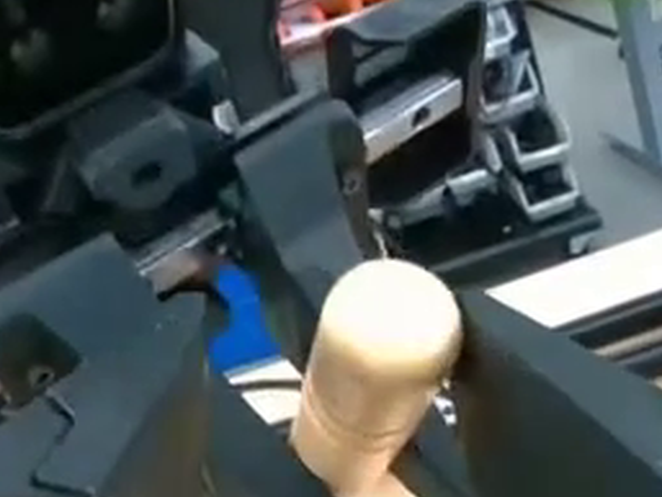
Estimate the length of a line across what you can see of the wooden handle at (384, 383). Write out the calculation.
True size ≈ 1.6 cm
Edges: (315, 343), (426, 408)
Apparent size = √((426 − 315)² + (408 − 343)²) = 129 px
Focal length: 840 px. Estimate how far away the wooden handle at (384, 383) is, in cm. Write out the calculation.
Depth = focal length × true size ÷ apparent size = 840 × 1.6 ÷ 129 = 10.4 cm
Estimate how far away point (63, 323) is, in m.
0.15
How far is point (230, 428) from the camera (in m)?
0.14
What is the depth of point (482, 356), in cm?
9.1
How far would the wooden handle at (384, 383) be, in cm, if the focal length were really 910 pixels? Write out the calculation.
Depth = focal length × true size ÷ apparent size = 910 × 1.6 ÷ 129 = 11.3 cm
